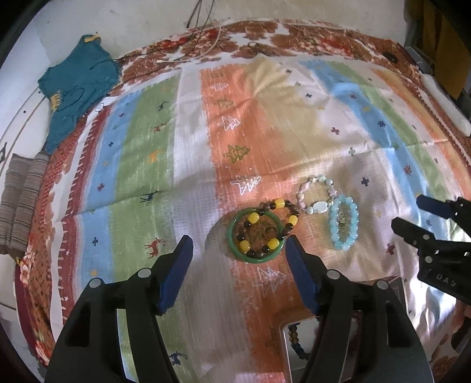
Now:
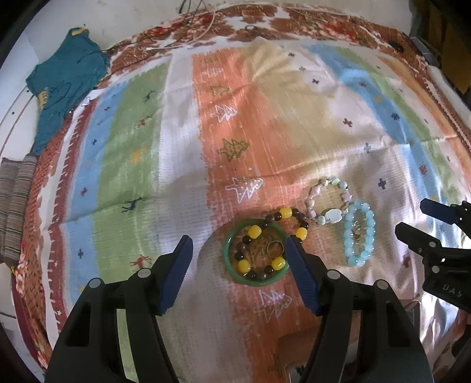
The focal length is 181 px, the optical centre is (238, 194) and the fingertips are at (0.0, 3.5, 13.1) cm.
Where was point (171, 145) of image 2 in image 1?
[183, 149]
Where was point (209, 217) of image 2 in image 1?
[217, 206]
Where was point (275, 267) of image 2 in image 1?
[270, 247]
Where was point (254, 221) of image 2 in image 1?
[254, 209]
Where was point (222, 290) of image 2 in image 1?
[226, 266]
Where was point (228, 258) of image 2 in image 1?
[232, 239]
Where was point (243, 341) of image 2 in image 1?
[243, 313]
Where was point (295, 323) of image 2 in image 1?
[289, 299]
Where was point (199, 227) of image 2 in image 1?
[208, 214]
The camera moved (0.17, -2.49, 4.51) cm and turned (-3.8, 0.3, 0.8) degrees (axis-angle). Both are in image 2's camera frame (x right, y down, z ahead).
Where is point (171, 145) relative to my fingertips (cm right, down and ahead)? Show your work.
Match in image 1: (183, 149)
Lens distortion: too large to triangulate
Depth: about 24.4 cm
Right of the camera: about -9.9 cm
Down from the camera: about -7.1 cm
Offset = (right, down, depth) - fingertips = (-9.9, -7.1, 24.4) - (0.0, 3.5, 13.1) = (-9.9, -10.6, 11.3) cm
If I closed now, would that point be between the fingertips? no
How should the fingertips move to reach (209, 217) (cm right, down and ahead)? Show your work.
Match in image 1: (217, 206)
Lens distortion: small
Without the rotation = (217, 206) rotated by (3.8, -0.3, -0.8) degrees = (216, 194)
Disparity in y = 194 - 217 = -23 px
Pixels from centre = 194 - 194 = 0 px
Depth = (focal length * move down - pixels from centre * move ahead) / disparity = (181 * (-2.49) - 0 * 4.51) / (-23) = (-450.69 - 0) / (-23) = -450.69 / (-23) = 19.6 cm
Right of the camera = (x - centre x) * depth / focal length = (209 - 238) * 19.6 / 181 = -3.1 cm
Down from the camera = (y - centre y) * depth / focal length = (217 - 194) * 19.6 / 181 = 2.5 cm
Offset = (right, down, depth) - fingertips = (-3.1, 2.5, 19.6) - (0.0, 3.5, 13.1) = (-3.1, -1.0, 6.5) cm
If I closed now, would that point be between the fingertips? no
